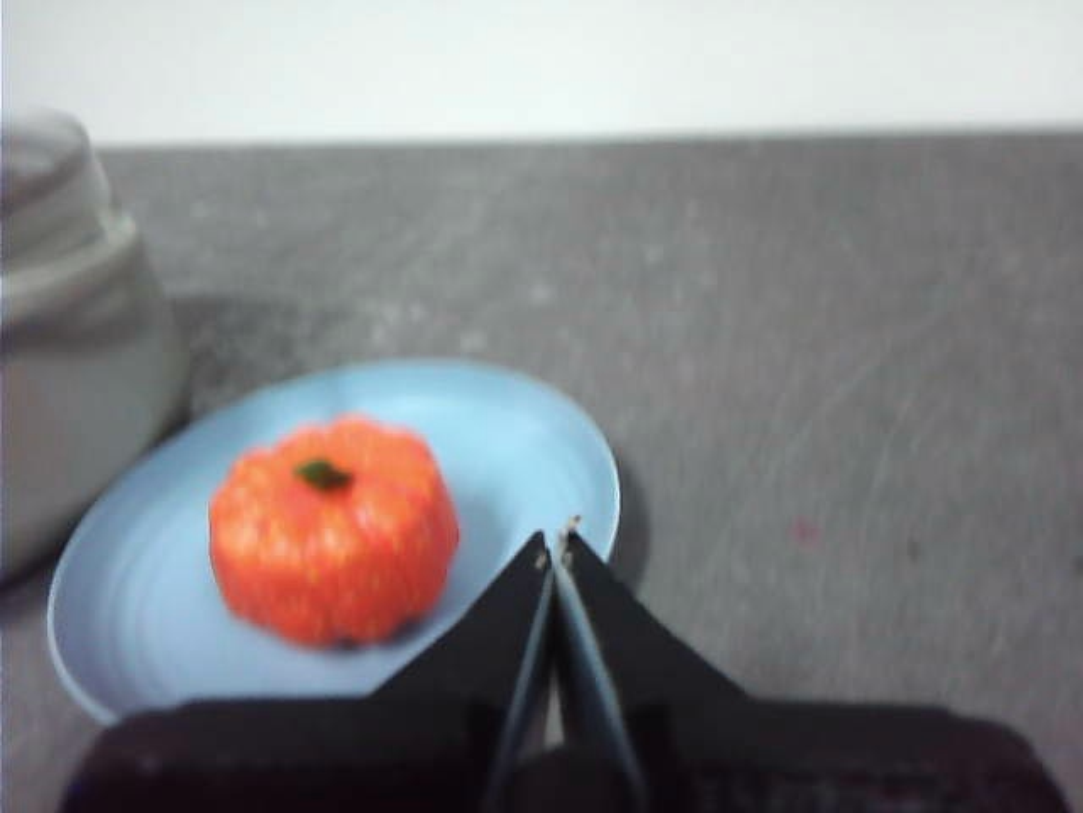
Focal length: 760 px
Operator: If you stood in front of the camera facing into its lens, which hand would be on the side of the blue plate at x=144, y=636: left or right?
Robot: Right
Operator: If the pumpkin slid sideways at a constant speed, which way, right or left, would get it out of the photo later?
Robot: Right
